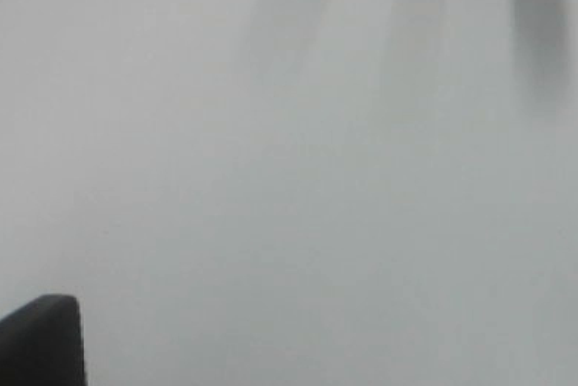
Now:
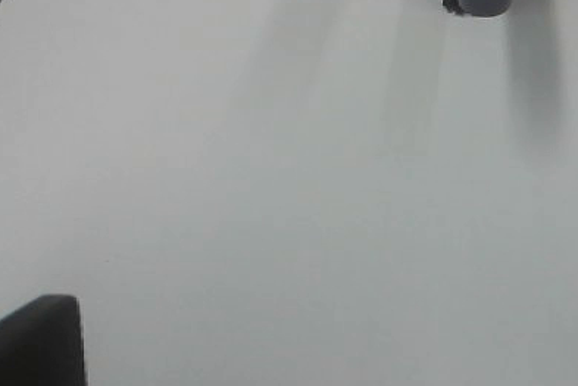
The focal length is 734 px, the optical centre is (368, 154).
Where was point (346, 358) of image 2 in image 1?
[349, 329]
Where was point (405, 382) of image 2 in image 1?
[409, 352]
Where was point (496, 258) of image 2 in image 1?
[500, 226]
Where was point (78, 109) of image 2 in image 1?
[72, 76]
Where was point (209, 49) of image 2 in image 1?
[204, 10]
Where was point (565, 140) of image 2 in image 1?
[571, 102]
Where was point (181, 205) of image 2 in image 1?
[180, 175]
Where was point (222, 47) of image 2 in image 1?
[218, 8]
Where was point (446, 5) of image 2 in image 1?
out of view
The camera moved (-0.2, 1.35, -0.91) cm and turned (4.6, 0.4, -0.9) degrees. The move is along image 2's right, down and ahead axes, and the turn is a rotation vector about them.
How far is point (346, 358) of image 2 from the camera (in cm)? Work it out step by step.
In image 1: (349, 329)
Lens distortion: small
With the camera's turn undone = (349, 329) rotated by (-4.6, -0.4, 0.9) degrees = (340, 392)
Disparity in y = 392 - 358 = 34 px
Pixels from centre = 392 - 154 = 238 px
Depth = (focal length · move down - pixels from centre · move ahead) / disparity = (734 · 1.35 - 238 · (-0.91)) / 34 = (990.9 - (-216.58)) / 34 = 1207.48 / 34 = 35.5 cm
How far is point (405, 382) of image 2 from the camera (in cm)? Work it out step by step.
In image 1: (409, 352)
Lens distortion: small
With the camera's turn undone = (409, 352) rotated by (-4.6, -0.4, 0.9) degrees = (401, 417)
Disparity in y = 417 - 382 = 35 px
Pixels from centre = 417 - 154 = 263 px
Depth = (focal length · move down - pixels from centre · move ahead) / disparity = (734 · 1.35 - 263 · (-0.91)) / 35 = (990.9 - (-239.33)) / 35 = 1230.23 / 35 = 35.1 cm
